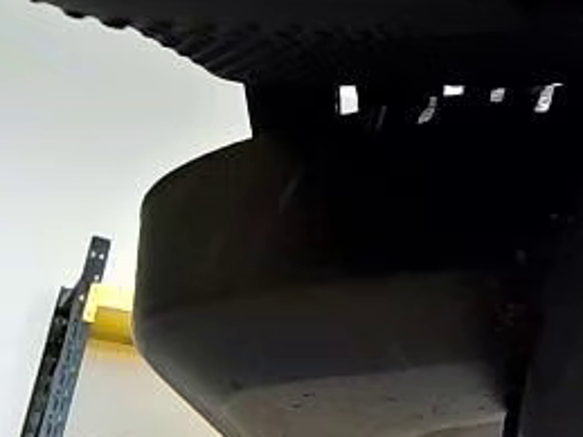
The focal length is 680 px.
<question>How far into the scene is point (296, 242), counting from the camera? In cm, please. Leave out the unit.</question>
<answer>9.5</answer>
<question>Tell me if point (536, 332) is nearer to the camera than 5.4 centimeters. Return a boolean.</question>
<answer>False</answer>
<question>At what distance from the camera does point (192, 289) appear? In cm, please. Leave out the unit.</question>
<answer>10.3</answer>
<question>How far back from point (196, 57) is point (230, 411) along the optical axis? In cm, please. Leave out the unit.</question>
<answer>2.5</answer>
<question>Could you estimate how far point (433, 435) is from the camera? In cm, please. Leave out the unit.</question>
<answer>10.6</answer>
<question>Depth estimate for point (314, 320), please. In cm, please. Leave out the unit.</question>
<answer>9.4</answer>
